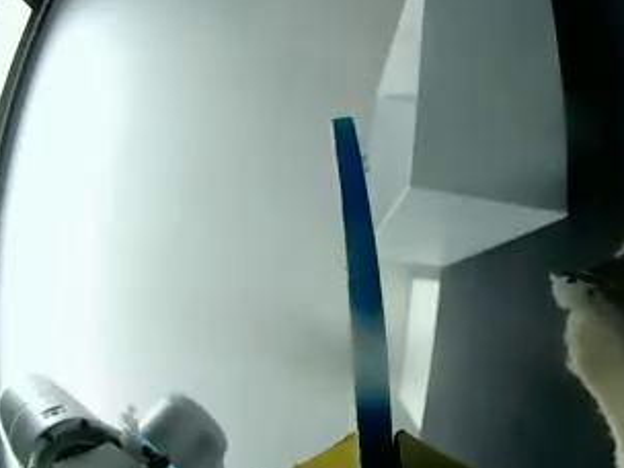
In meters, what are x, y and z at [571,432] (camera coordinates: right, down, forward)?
(0.192, 0.148, 0.259)

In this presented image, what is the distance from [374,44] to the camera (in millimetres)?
1675

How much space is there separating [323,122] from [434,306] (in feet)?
2.707

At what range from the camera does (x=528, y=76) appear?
343 millimetres

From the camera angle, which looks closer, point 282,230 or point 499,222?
point 499,222

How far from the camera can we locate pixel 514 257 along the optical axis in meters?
0.420

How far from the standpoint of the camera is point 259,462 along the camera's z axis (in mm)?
1471

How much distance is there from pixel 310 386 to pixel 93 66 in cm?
170.2

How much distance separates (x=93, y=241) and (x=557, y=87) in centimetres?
170.1

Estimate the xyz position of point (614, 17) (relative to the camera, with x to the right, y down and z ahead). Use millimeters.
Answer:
(230, -185, 254)

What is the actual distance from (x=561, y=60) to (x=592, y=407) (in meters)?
0.316

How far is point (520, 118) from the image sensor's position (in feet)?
1.096

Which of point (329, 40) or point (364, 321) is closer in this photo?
point (364, 321)

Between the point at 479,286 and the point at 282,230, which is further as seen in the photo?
the point at 282,230

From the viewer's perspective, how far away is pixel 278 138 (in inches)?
64.03

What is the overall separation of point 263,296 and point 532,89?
1.314m

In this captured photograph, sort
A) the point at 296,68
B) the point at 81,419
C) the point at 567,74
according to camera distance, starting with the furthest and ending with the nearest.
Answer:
the point at 296,68 > the point at 567,74 > the point at 81,419

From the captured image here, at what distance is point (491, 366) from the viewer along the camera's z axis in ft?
1.425

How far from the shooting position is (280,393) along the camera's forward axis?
4.922ft

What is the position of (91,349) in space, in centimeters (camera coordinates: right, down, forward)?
(-91.3, 43.4, 156.0)

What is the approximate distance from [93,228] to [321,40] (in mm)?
1192

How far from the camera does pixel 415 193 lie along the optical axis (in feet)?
1.106

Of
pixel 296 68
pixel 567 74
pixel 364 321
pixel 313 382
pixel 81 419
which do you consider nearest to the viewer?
pixel 364 321
